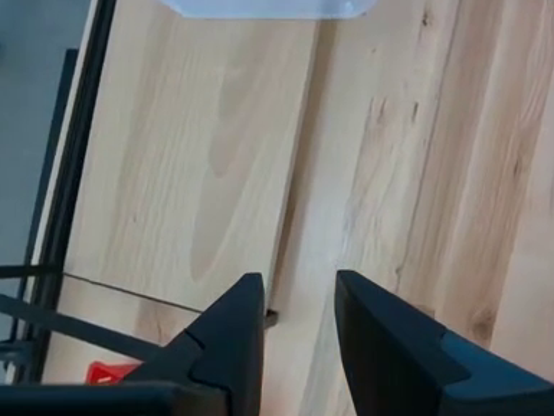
Query: Which object has the greater depth, pixel (x=125, y=160) or pixel (x=170, y=376)? Return JSON.
Result: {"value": "pixel (x=125, y=160)"}
Query: Camera distance of pixel (x=403, y=239) in meters? Return JSON.
Result: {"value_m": 0.390}
Query: Tell me the depth offset from pixel (x=333, y=288) to pixel (x=2, y=3). In meters, please. Return JSON.
Result: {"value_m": 1.236}
Query: What's the camera depth reading for pixel (x=287, y=75) in meters? Return JSON.
Result: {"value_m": 0.379}
Query: Give me the range from the camera to pixel (x=154, y=222). In meters, please. Return JSON.
Result: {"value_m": 0.400}
Query: Next, the distance between pixel (x=333, y=288) and pixel (x=170, y=376). In meters, please. Return JSON.
Result: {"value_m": 0.351}
